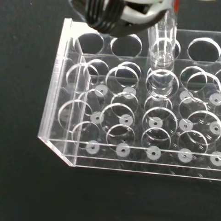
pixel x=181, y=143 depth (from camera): 22.1 centimeters
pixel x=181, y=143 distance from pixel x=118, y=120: 5.4 centimeters
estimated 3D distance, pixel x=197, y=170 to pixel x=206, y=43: 11.8 centimeters
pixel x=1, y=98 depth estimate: 25.3 centimeters
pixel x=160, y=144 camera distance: 22.2 centimeters
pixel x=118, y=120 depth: 23.2 centimeters
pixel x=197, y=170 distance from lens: 21.2 centimeters
